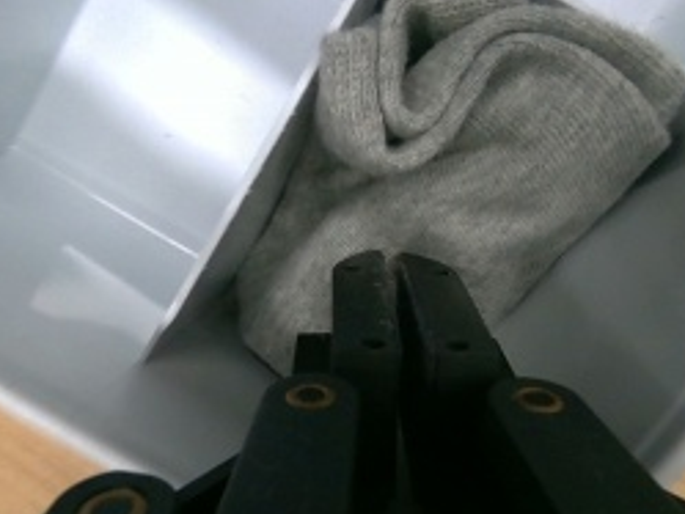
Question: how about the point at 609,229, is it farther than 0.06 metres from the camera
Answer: yes

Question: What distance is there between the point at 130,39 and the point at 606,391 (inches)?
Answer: Straight line: 4.8 inches.

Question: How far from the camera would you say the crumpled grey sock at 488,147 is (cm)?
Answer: 9.9 centimetres or so.

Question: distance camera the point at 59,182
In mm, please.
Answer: That's 138 millimetres.

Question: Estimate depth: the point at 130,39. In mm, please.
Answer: 138 millimetres from the camera.

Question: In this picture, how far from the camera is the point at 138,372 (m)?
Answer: Its depth is about 0.087 metres.

